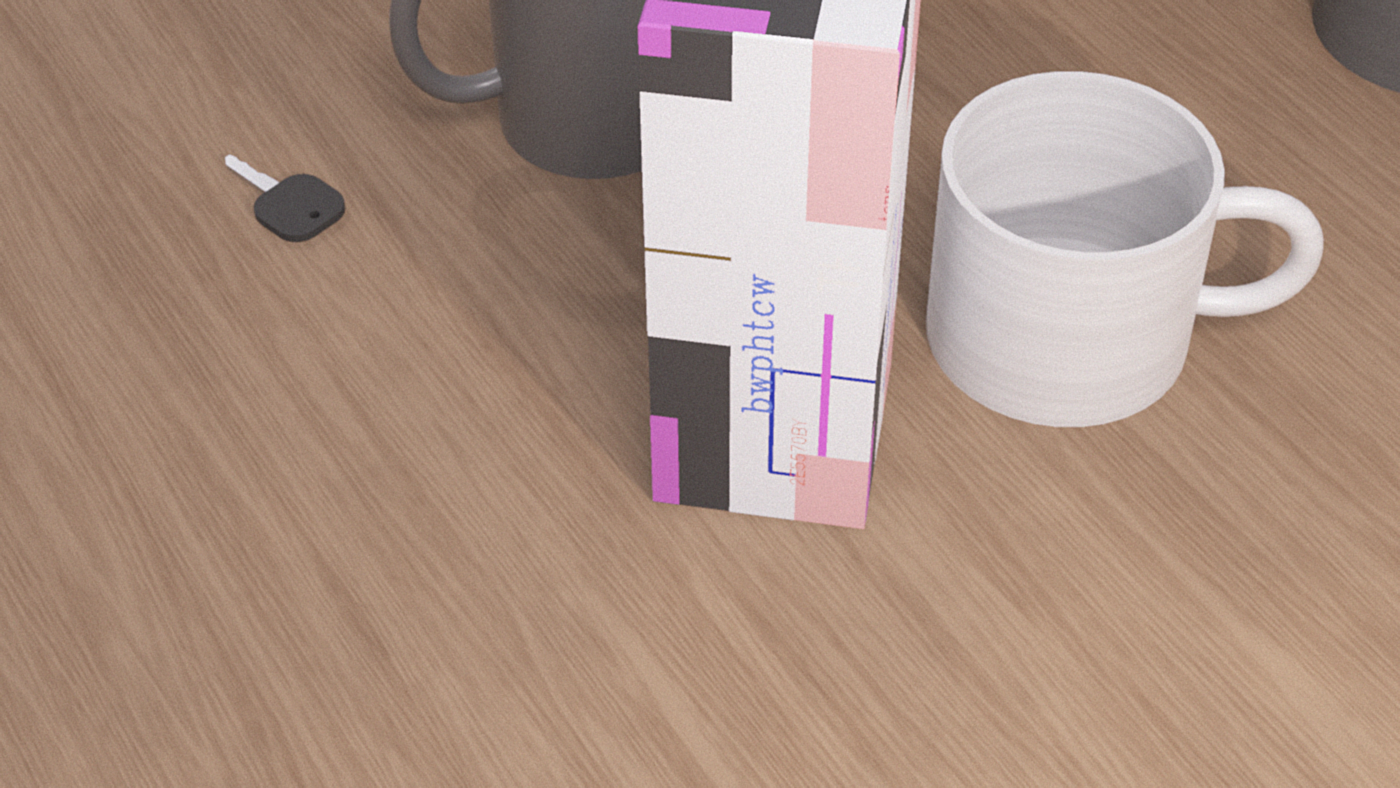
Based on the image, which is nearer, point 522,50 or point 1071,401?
point 1071,401

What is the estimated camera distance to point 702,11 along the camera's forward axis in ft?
1.965

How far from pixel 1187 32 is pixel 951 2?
0.092m

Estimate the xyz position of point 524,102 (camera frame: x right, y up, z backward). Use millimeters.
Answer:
(-62, 104, -826)

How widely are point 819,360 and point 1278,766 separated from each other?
177 mm

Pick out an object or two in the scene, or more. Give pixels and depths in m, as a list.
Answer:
- box (772, 246): 0.646 m

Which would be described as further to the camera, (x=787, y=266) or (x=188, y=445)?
(x=188, y=445)

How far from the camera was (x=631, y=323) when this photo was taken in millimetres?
791

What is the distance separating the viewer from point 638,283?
2.639 feet

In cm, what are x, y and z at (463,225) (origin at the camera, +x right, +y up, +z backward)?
(-8.4, 6.0, -82.4)

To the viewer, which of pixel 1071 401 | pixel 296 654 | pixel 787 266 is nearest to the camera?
pixel 787 266

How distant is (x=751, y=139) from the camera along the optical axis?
2.027 feet

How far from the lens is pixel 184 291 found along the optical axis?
0.803 metres

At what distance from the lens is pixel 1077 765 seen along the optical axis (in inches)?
26.39

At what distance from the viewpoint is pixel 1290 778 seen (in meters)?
0.667

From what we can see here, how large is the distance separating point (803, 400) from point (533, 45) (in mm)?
188

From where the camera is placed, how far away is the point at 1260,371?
0.775 meters

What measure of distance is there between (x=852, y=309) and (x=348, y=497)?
0.605 feet
